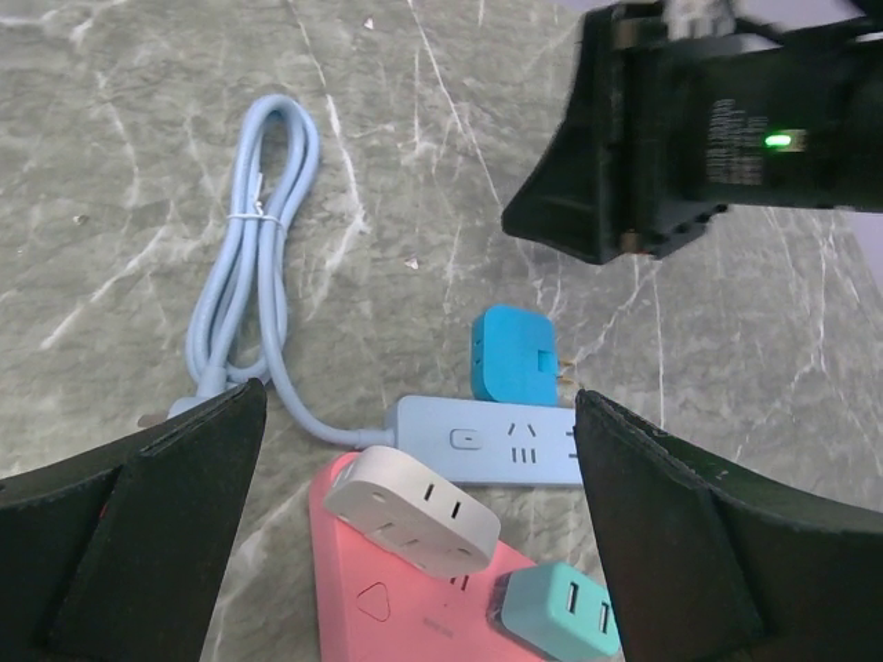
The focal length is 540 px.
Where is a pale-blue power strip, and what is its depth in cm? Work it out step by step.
Location: (483, 442)
Opposite edges: (481, 484), (488, 402)
Span in pixels = √((488 - 481)² + (484 - 402)²) = 82 px
Physical span ≈ 4.4 cm
Depth = focal length · physical span / span in pixels = 540 · 4.4 / 82 = 29.0 cm
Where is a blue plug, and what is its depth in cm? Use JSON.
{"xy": [513, 356], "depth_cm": 33.1}
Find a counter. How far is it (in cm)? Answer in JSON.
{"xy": [415, 166], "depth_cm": 37.1}
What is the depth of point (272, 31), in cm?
35.5
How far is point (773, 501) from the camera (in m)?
0.075
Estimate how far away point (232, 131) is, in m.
0.317
